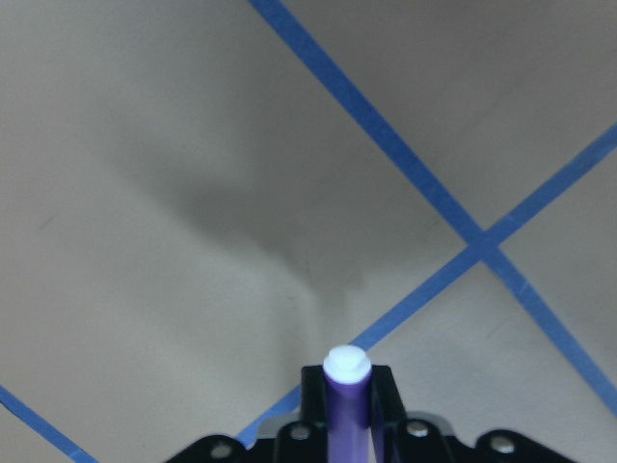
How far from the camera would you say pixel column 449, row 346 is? About 235 millimetres
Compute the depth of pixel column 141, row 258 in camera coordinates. About 222 millimetres
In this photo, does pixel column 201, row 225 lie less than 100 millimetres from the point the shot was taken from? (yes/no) No
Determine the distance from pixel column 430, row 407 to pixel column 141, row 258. About 173 millimetres
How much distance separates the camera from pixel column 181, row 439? About 250 millimetres
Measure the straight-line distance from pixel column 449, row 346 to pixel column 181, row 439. About 156 millimetres
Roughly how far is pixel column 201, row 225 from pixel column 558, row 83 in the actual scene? About 177 millimetres
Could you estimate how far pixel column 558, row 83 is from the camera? About 200 millimetres
